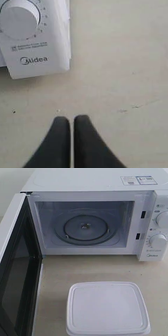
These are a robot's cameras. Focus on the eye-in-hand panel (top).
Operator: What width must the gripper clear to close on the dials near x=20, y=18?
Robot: 43 mm
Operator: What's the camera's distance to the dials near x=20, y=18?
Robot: 323 mm
